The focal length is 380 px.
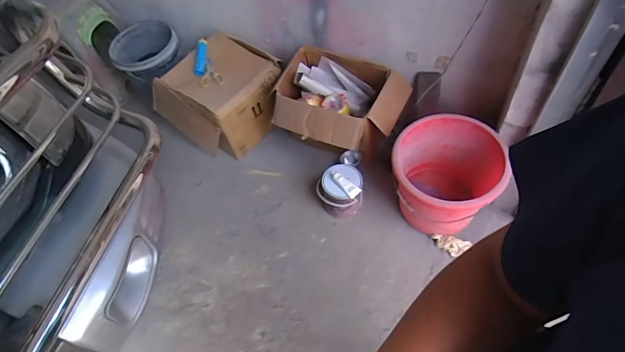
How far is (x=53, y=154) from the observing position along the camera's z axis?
2.444 feet

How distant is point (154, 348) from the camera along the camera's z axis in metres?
1.340

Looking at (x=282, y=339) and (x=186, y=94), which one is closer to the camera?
(x=282, y=339)

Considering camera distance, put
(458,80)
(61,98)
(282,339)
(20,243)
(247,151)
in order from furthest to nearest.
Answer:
1. (247,151)
2. (458,80)
3. (282,339)
4. (61,98)
5. (20,243)

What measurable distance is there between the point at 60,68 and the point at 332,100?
3.260 ft

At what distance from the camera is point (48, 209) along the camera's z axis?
2.493ft

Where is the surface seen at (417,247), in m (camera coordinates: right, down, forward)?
(0.405, 0.278, 1.483)

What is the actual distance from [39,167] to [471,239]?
138.6cm

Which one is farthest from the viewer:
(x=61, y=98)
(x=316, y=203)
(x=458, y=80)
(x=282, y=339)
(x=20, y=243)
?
(x=316, y=203)

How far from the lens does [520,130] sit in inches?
51.01

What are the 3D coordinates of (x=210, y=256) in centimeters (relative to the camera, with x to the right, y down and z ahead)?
(-41.0, 32.3, 154.4)

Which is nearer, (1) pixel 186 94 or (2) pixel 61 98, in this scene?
(2) pixel 61 98

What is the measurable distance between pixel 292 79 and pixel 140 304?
119.7 cm

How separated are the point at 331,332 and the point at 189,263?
24.48 inches

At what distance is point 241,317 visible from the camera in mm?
1397

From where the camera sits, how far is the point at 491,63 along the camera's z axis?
1.454m

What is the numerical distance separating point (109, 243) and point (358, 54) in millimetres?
1397

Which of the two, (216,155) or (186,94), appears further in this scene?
(216,155)

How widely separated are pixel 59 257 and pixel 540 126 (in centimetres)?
128.5

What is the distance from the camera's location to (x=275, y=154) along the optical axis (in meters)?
1.896

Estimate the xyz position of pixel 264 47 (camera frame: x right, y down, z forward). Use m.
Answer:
(-0.241, -0.641, 1.909)

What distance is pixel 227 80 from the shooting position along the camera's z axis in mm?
1749

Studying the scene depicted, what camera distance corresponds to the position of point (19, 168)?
0.706m
